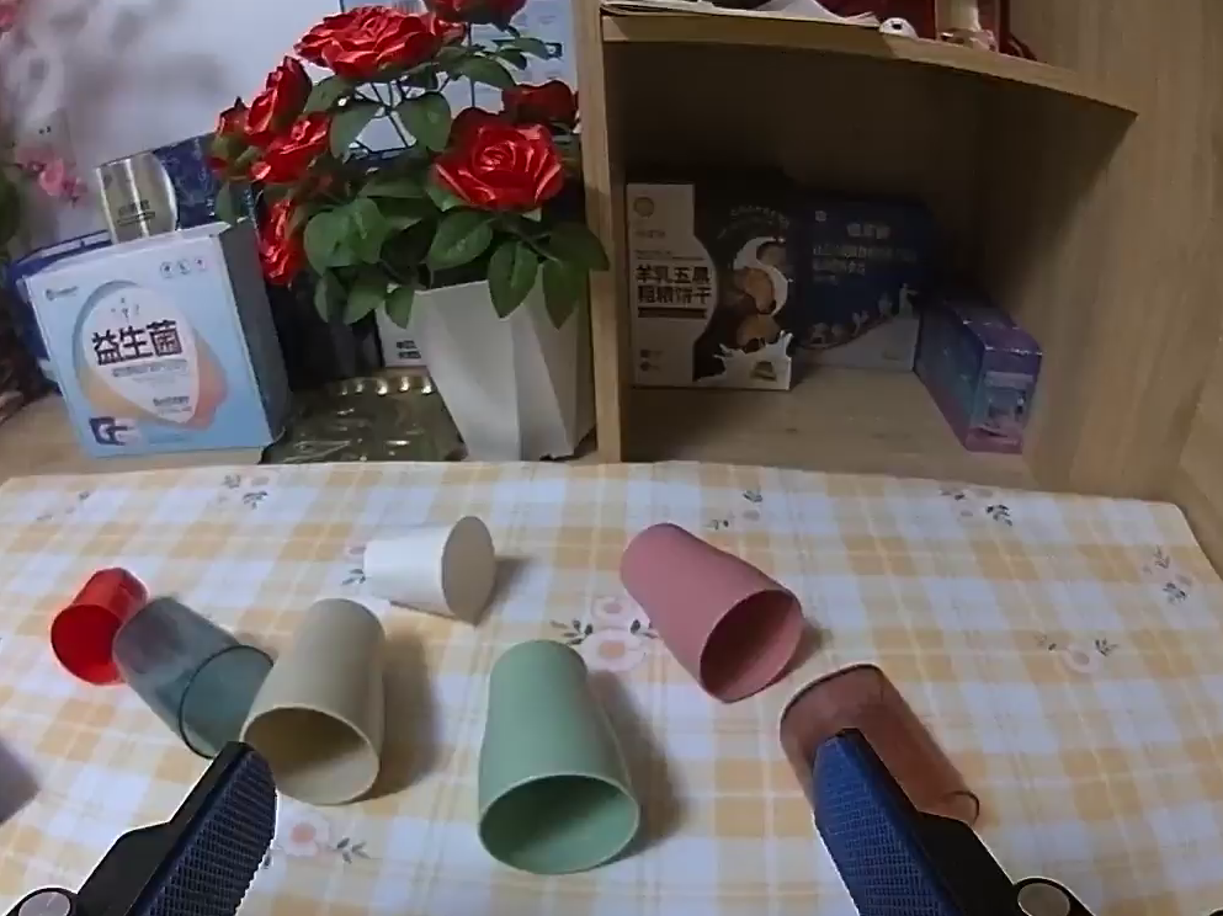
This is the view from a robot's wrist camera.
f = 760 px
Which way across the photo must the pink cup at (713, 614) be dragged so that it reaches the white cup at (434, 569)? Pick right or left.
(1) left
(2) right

(1)

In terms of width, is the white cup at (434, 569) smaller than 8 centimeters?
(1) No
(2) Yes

(2)

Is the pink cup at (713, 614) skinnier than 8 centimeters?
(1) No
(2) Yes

(2)

